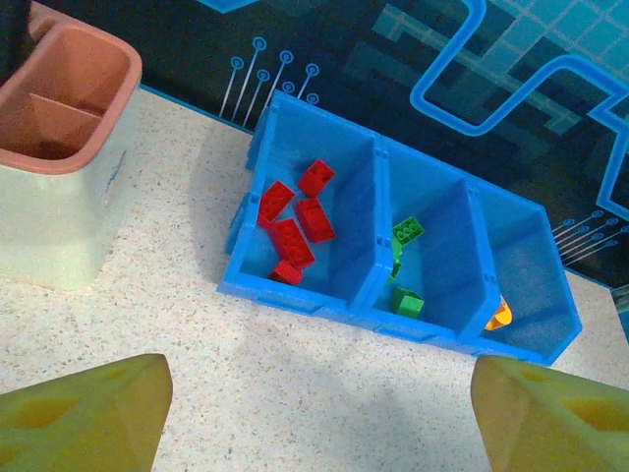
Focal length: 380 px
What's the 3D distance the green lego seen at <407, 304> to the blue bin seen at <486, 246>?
12.5 cm
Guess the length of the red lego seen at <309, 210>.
6.3 cm
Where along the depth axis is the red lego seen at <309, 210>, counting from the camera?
51.2 cm
